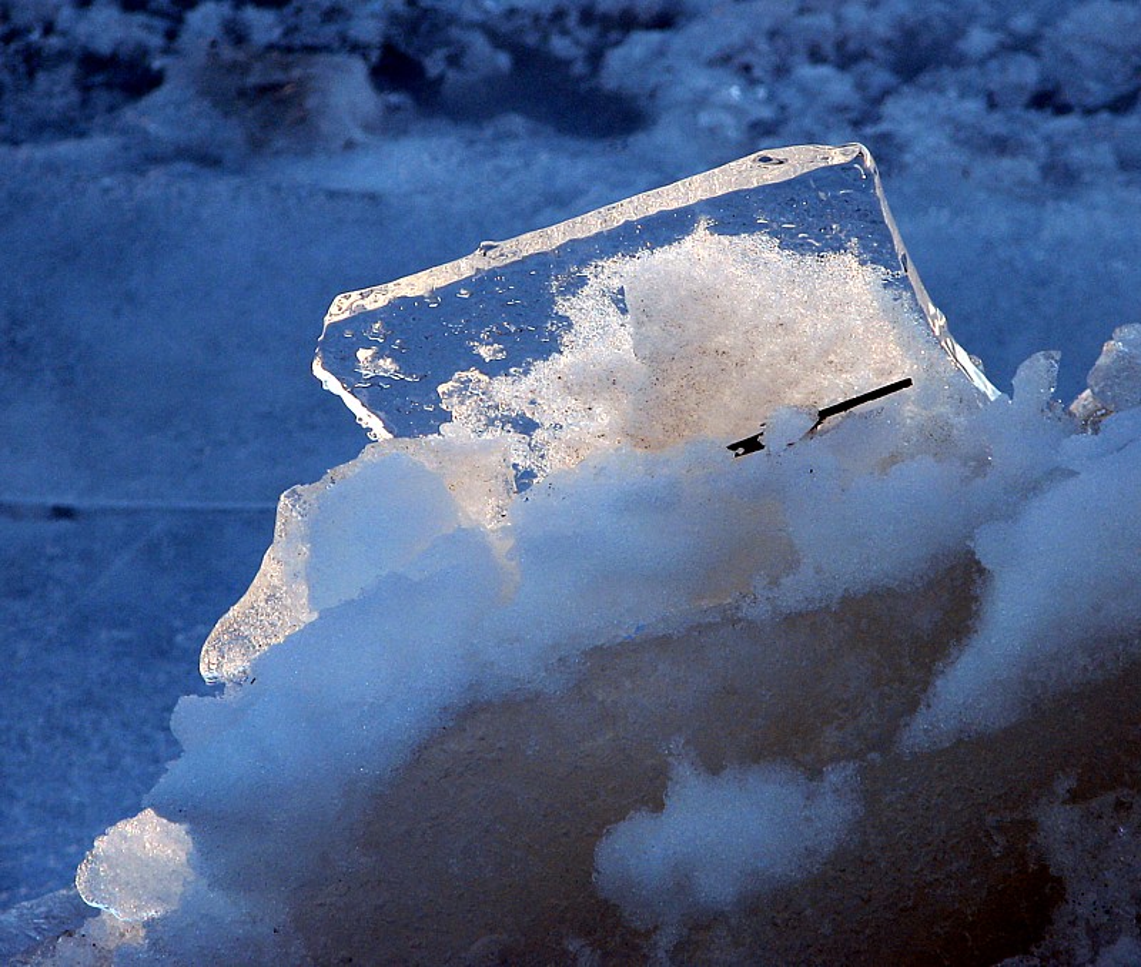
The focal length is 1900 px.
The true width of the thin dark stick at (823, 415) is 0.5 cm.
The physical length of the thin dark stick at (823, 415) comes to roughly 9.2 cm.
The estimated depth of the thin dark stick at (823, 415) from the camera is 89.3 cm.
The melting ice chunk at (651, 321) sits 93.3 cm from the camera.
